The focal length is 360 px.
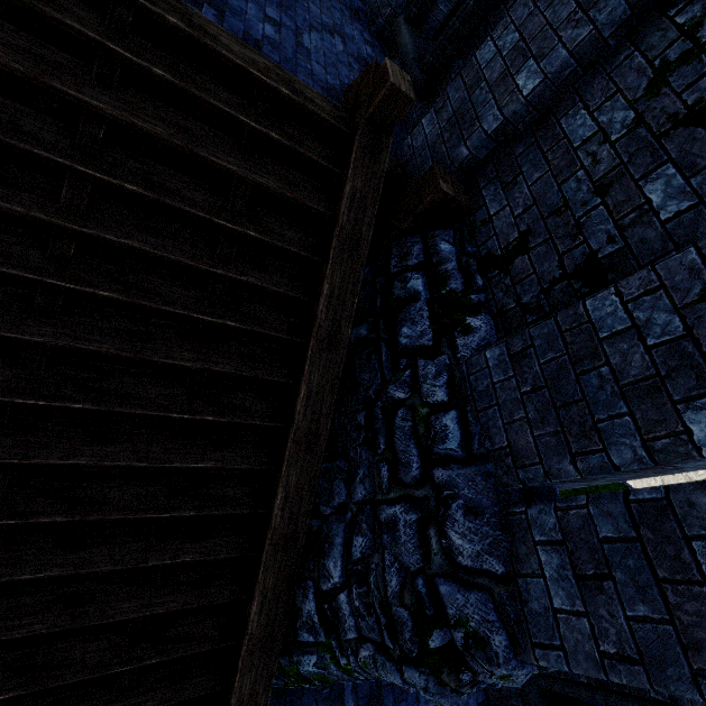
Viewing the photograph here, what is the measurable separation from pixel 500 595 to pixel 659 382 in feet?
5.06

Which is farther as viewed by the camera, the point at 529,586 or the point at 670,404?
the point at 529,586

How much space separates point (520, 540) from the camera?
2230mm

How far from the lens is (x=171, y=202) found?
8.62 feet

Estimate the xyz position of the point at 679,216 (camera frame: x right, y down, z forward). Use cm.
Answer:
(194, -81, 211)

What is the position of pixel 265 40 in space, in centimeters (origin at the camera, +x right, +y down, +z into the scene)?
(-88, -316, 362)

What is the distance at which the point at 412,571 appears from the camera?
2.57 metres

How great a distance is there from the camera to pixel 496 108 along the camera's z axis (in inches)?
122

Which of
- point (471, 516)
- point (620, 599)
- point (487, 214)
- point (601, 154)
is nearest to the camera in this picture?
point (620, 599)

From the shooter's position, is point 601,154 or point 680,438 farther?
point 601,154

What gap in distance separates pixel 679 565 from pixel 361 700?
446 cm

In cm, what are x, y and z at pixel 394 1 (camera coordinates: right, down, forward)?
(62, -520, 528)

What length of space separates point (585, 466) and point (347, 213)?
103 inches

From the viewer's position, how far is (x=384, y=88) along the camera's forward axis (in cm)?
300

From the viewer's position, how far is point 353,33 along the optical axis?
16.9ft

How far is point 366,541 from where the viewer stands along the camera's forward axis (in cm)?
289

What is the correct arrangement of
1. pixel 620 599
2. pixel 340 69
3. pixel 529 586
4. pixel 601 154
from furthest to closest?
pixel 340 69 > pixel 601 154 > pixel 529 586 > pixel 620 599

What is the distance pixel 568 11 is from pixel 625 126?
106 centimetres

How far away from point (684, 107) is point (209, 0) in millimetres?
3986

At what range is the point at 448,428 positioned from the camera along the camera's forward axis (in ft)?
8.75

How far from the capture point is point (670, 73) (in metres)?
2.29

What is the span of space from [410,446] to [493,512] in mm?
711

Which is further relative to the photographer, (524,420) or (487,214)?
(487,214)
